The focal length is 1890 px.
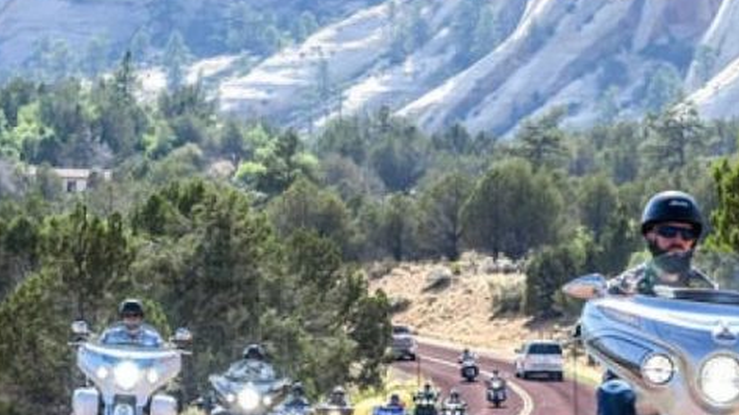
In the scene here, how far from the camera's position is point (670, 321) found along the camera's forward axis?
9.16 meters

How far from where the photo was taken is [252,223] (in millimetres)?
72596

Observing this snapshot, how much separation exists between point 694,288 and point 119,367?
50.6 feet

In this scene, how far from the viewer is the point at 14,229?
8068 centimetres

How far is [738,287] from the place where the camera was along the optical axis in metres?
9.71

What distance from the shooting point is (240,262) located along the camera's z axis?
235 feet

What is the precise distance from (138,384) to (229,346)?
4731cm

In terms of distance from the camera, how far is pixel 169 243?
7130 cm

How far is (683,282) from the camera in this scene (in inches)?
394

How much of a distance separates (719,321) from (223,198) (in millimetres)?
63345

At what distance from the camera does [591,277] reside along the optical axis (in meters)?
9.99

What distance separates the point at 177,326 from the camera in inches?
2702

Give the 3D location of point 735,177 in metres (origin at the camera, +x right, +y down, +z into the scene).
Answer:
(6.59, -0.55, 33.85)

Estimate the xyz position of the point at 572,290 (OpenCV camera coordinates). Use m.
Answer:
(1.06, 0.43, 9.82)

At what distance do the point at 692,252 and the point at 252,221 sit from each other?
62876 millimetres

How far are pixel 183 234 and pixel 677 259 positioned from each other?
209 ft

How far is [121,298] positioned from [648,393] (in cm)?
5432

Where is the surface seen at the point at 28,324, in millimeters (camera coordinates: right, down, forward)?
(-10623, 3689, 60173)
